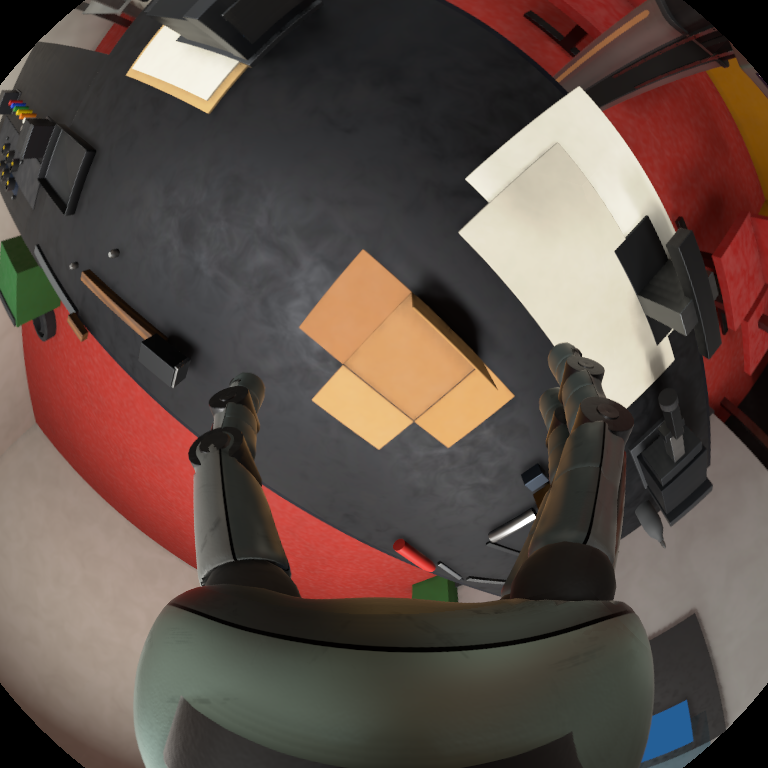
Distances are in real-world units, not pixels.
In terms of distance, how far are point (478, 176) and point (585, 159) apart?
199 millimetres

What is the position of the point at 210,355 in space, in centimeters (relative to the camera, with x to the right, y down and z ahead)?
(-34.7, -5.7, 51.6)

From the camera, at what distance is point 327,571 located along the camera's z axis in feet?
8.536

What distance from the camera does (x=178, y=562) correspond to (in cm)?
316.0

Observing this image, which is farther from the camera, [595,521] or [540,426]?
[540,426]

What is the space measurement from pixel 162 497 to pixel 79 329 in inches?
109.16

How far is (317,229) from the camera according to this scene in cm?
39.9

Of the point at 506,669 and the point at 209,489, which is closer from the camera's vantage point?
the point at 506,669

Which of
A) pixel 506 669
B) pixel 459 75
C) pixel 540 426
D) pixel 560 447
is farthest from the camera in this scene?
pixel 540 426

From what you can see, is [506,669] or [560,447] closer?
[506,669]

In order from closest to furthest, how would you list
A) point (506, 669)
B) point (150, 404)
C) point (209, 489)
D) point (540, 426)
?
point (506, 669) → point (209, 489) → point (540, 426) → point (150, 404)

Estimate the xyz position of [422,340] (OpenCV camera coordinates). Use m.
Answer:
(0.063, -0.071, 0.472)

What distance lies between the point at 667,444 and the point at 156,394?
1203mm

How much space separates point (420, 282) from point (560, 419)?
1.215ft

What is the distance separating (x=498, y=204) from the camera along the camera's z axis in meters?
0.351

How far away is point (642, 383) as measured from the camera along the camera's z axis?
0.462 meters

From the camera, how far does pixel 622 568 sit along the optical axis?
1286mm

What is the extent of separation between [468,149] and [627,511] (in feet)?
3.660

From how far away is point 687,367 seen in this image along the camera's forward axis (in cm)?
43.9

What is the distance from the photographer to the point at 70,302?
1.487ft

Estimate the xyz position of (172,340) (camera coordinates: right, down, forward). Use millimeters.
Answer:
(-447, -92, 504)

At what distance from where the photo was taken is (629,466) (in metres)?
0.590

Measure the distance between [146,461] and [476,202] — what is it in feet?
10.124
